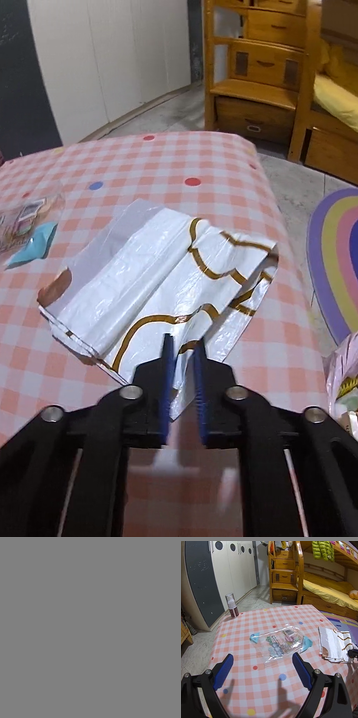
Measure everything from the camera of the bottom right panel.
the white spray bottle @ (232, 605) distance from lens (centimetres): 28
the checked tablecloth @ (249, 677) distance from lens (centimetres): 15
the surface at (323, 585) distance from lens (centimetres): 130
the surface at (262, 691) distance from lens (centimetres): 12
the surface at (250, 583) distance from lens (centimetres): 175
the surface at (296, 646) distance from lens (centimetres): 20
